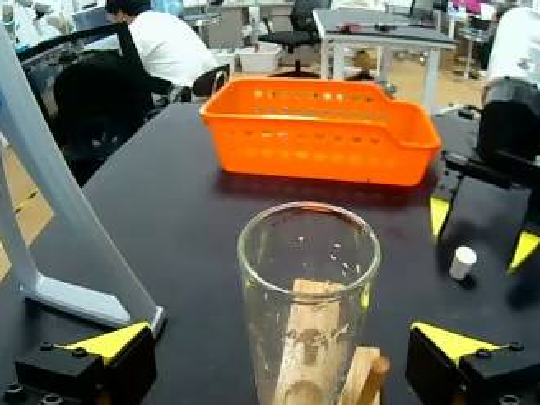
Question: Identify the one closer to the camera: pixel column 316, row 15 or pixel column 114, row 298. Answer in JSON.
Answer: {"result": "pixel column 114, row 298"}

Question: Give the depth of pixel column 407, row 260 relative to the camera. [centimetres] Answer in JSON.
Answer: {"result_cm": 32.2}

Question: Any idea how far pixel column 114, row 298 is from pixel column 251, row 86 (centimetres)? Answer in JSON.
Answer: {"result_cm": 37.1}

Question: What is the distance between the camera and pixel column 251, row 86 (centimetres)? Answer in JSON.
Answer: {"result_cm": 51.7}

